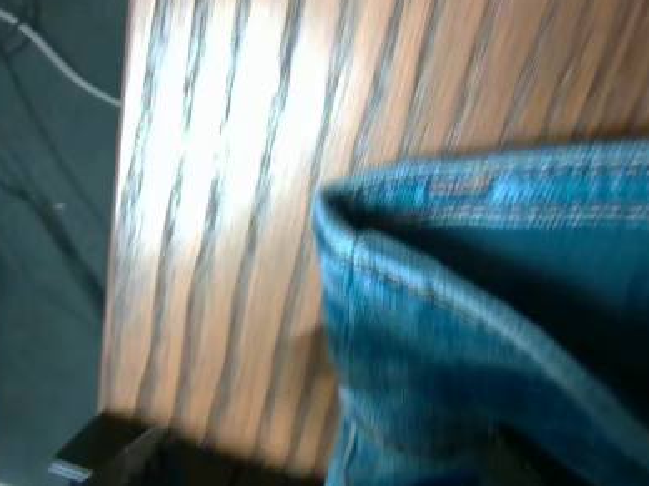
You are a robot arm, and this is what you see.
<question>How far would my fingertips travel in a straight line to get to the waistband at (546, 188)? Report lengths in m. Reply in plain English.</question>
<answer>From the end effector fingertips to the waistband at (546, 188) it is 0.061 m.</answer>
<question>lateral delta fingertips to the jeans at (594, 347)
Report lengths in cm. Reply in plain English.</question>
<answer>Measured sideways from the fingers, the position of the jeans at (594, 347) is 4.9 cm right.</answer>
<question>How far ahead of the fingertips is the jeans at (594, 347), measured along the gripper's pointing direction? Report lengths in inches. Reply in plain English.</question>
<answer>In the gripper's forward direction, the gap from the tips to the jeans at (594, 347) measures 0.5 in.</answer>
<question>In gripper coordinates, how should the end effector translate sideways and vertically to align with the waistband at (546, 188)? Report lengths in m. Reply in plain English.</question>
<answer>The in-plane displacement from the gripper axis to the waistband at (546, 188) amounts to 0.039 m right and 0.042 m up.</answer>
